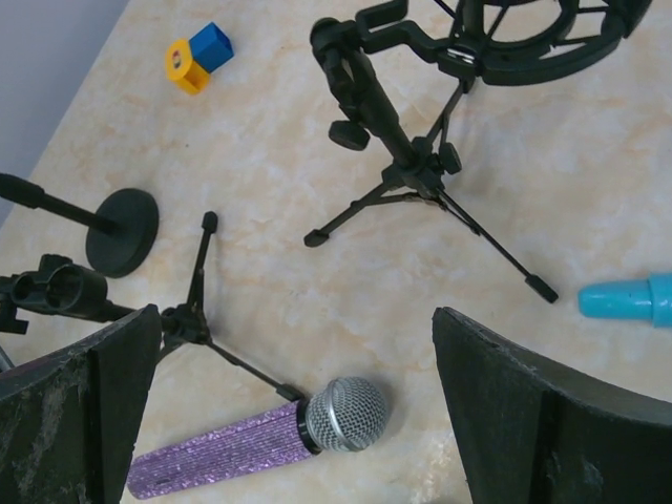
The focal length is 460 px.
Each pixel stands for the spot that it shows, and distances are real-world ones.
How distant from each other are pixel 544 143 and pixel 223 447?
33.3 centimetres

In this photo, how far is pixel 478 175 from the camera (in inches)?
14.13

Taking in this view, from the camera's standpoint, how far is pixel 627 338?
28.7cm

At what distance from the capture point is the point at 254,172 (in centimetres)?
46.4

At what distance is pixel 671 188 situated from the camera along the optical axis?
301 mm

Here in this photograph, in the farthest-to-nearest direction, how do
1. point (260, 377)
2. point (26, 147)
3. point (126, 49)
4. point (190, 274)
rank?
1. point (26, 147)
2. point (126, 49)
3. point (190, 274)
4. point (260, 377)

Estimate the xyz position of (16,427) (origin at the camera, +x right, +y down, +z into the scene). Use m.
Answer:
(-0.052, 0.029, 0.070)

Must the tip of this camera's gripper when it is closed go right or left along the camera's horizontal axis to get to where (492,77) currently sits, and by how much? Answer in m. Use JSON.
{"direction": "right", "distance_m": 0.075}

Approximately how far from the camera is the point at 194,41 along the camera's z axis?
52.1 centimetres

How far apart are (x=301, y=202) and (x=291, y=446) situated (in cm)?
21.3

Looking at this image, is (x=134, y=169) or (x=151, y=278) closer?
(x=151, y=278)

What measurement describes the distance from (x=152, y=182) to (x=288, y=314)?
0.861 ft

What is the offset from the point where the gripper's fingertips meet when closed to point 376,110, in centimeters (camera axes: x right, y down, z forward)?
(3.4, -9.5, 9.1)

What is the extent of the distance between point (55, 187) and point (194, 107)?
264mm

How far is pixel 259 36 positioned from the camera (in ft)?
1.717

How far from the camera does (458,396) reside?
0.127 m

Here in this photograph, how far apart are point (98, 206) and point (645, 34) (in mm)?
584

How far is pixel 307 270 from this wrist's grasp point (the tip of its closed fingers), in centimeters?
25.3

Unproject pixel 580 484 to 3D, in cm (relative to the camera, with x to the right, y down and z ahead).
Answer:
(3.8, 3.6, 7.3)

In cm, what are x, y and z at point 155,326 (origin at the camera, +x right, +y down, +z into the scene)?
(-5.7, 2.3, 14.0)

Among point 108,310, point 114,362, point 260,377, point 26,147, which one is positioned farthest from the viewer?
point 26,147

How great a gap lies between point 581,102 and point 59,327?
1.922 ft

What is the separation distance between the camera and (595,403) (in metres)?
0.076

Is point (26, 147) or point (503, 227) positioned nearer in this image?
point (503, 227)

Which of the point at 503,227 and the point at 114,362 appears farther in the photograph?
the point at 503,227

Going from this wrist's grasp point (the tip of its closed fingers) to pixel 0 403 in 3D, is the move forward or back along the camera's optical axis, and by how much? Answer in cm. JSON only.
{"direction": "back", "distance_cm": 8.0}

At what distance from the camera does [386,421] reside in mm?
314
